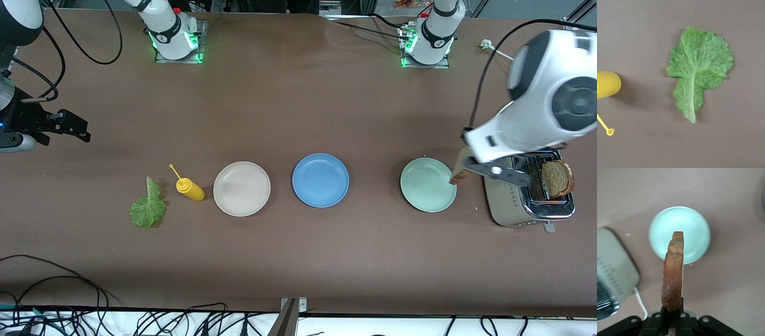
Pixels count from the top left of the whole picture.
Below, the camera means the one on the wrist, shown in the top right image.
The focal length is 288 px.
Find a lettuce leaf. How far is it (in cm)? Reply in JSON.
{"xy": [699, 69], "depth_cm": 52.8}
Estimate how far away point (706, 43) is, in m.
0.533
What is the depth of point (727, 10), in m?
0.538
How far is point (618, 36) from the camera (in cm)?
54.7
